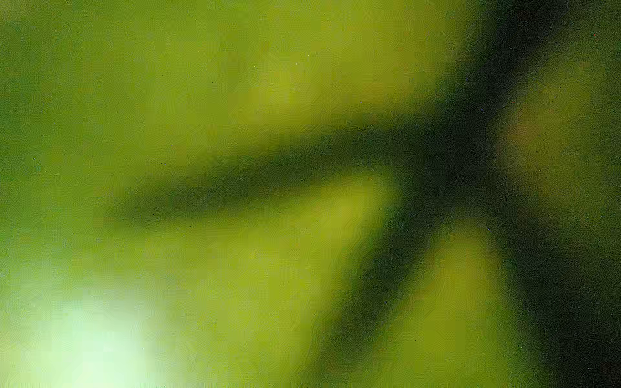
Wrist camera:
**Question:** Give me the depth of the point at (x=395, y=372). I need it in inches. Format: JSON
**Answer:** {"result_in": 0.6}

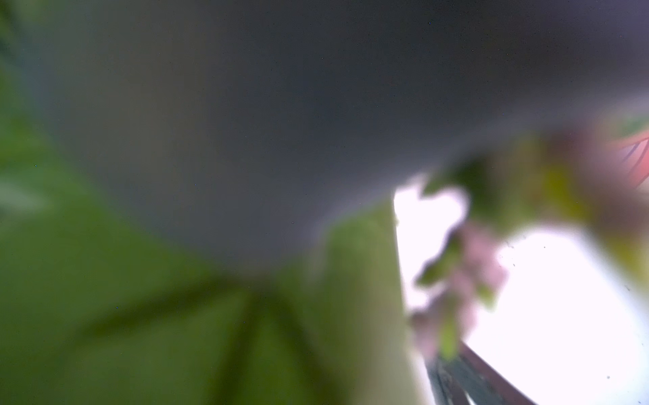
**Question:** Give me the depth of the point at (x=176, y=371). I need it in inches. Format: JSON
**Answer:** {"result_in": 2.8}

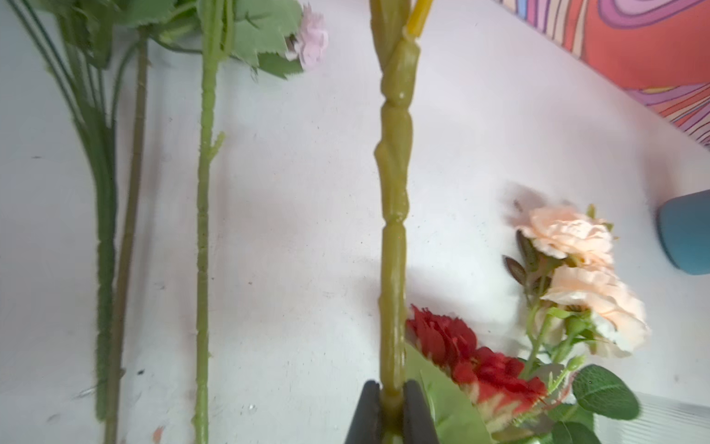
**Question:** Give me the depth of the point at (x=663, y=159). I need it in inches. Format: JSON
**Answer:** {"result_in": 17.0}

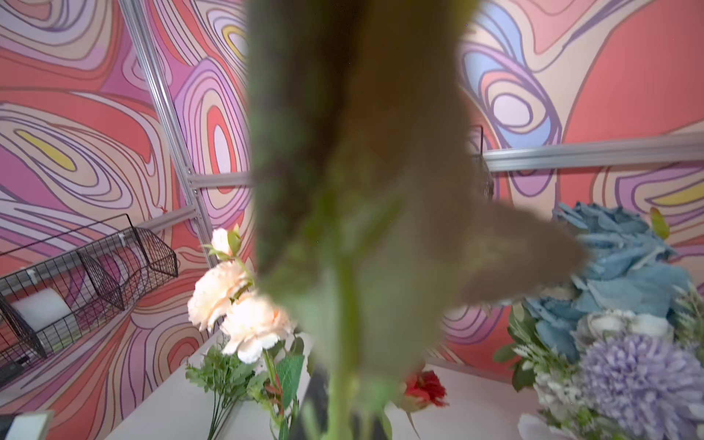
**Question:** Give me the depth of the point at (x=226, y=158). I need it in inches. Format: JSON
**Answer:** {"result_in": 27.8}

